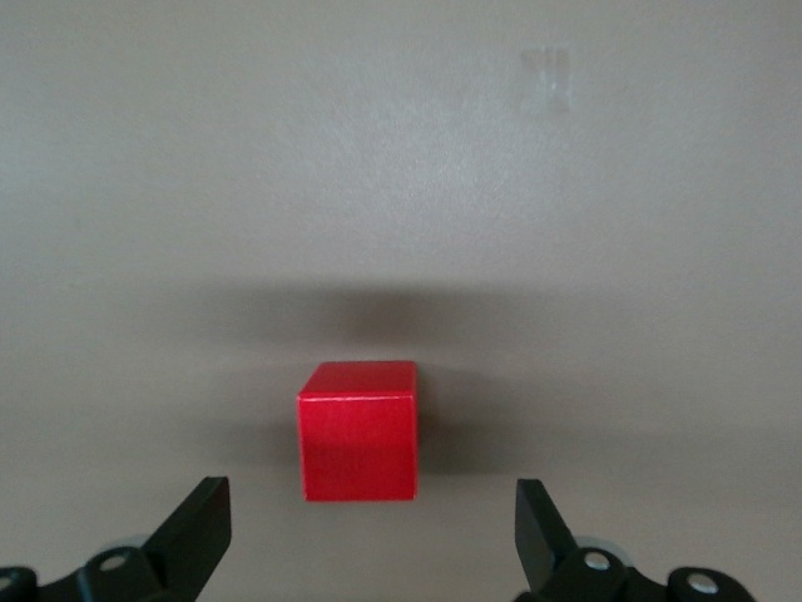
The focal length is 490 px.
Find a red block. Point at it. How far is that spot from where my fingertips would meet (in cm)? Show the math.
Where the fingertips would meet: pixel (374, 490), depth ≈ 16.4 cm
Red block: pixel (357, 430), depth ≈ 19.9 cm
Forward = object depth − fingertip depth = 19.9 − 16.4 = 3.5 cm
Right of the fingertips ≈ -0.9 cm
Down from the fingertips ≈ -1.1 cm
Straight-line distance = √(forward² + right² + down²) = √(3.5² + (-0.9)² + (-1.1)²) = 3.8 cm
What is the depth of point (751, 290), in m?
0.236
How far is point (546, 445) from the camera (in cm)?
24.9
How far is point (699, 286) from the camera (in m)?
0.236
